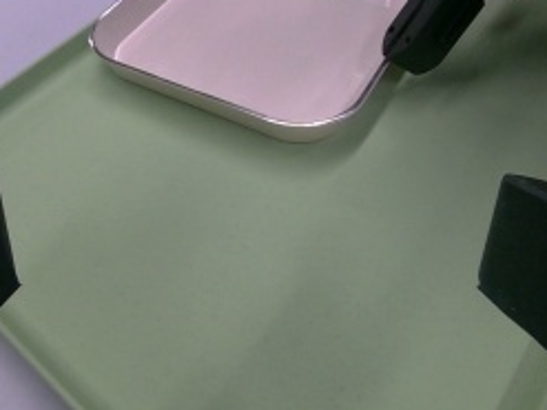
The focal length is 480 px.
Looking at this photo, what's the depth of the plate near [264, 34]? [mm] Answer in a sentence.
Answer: The plate near [264, 34] sits about 269 millimeters away.
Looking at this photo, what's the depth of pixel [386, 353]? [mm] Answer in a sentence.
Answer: Pixel [386, 353] sits about 169 millimeters away.
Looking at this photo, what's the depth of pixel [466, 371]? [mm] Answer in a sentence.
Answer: Pixel [466, 371] sits about 167 millimeters away.
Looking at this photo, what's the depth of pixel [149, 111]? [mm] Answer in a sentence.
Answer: Pixel [149, 111] sits about 236 millimeters away.
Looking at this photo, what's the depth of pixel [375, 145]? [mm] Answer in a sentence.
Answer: Pixel [375, 145] sits about 222 millimeters away.
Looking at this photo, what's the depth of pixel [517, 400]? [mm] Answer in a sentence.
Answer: Pixel [517, 400] sits about 161 millimeters away.
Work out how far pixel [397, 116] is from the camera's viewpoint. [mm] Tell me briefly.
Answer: Around 232 millimeters.
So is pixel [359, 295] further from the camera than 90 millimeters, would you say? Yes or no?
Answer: yes
